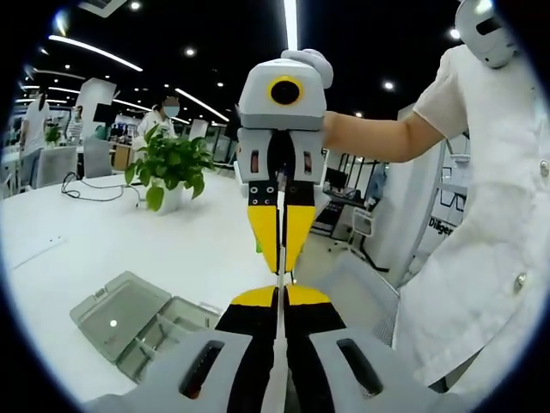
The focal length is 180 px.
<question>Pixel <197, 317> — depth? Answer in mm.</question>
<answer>213 mm</answer>
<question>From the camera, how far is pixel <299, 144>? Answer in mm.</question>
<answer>153 mm</answer>
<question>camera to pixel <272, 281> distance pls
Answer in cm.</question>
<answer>39.6 cm</answer>
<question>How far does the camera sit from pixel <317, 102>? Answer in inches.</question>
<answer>5.2 in</answer>
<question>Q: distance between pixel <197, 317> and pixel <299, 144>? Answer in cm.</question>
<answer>26.7 cm</answer>
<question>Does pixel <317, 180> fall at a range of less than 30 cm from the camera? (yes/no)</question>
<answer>yes</answer>
